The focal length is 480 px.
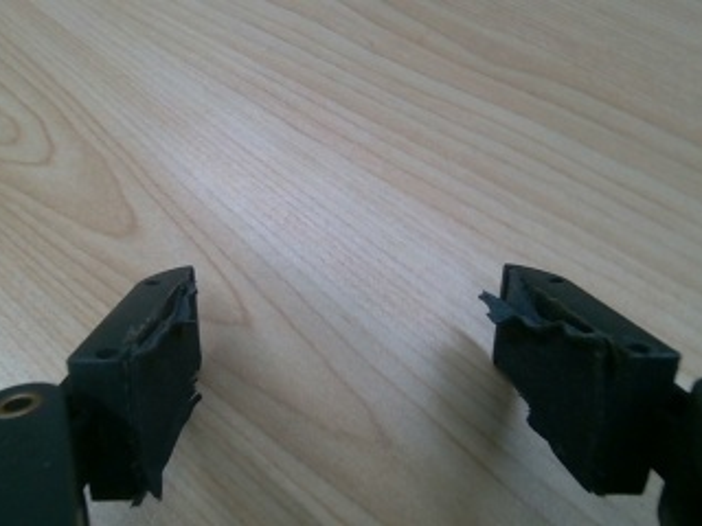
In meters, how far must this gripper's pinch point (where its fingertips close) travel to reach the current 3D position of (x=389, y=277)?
0.013

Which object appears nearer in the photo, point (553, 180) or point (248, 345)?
point (248, 345)

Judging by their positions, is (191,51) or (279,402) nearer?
(279,402)

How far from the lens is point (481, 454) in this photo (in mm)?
100

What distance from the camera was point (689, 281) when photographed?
0.127 metres

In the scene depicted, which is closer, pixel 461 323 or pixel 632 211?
pixel 461 323

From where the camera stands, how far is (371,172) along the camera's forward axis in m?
0.136

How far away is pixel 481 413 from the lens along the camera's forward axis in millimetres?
104

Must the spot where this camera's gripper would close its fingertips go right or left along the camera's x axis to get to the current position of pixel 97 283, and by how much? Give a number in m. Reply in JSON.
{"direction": "left", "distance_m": 0.059}

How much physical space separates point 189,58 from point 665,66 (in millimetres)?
161

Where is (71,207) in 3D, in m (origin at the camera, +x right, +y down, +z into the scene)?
(-0.074, -0.015, 0.120)

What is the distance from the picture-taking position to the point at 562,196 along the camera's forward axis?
138 millimetres

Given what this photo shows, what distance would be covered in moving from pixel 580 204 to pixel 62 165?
0.472 ft

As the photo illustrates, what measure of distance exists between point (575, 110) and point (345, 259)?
0.093m

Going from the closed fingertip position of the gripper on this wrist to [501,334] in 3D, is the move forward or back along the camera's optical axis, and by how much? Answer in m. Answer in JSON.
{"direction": "back", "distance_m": 0.021}

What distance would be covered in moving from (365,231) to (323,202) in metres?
0.014

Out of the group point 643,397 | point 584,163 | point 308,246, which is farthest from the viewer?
point 584,163

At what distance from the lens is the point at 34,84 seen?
0.464 feet

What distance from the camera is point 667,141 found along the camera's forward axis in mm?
152

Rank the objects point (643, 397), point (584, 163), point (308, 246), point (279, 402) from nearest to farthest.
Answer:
point (643, 397)
point (279, 402)
point (308, 246)
point (584, 163)

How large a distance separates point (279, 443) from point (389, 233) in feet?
0.192

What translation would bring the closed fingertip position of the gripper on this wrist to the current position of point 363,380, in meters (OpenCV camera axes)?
(0.004, 0.019, -0.008)

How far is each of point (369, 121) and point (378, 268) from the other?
5.1 centimetres

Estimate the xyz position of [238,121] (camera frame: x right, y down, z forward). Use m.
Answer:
(-0.034, -0.043, 0.141)

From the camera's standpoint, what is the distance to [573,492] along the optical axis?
9.8cm

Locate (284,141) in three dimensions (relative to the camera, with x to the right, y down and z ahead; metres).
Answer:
(-0.020, -0.036, 0.138)

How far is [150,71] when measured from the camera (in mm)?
149
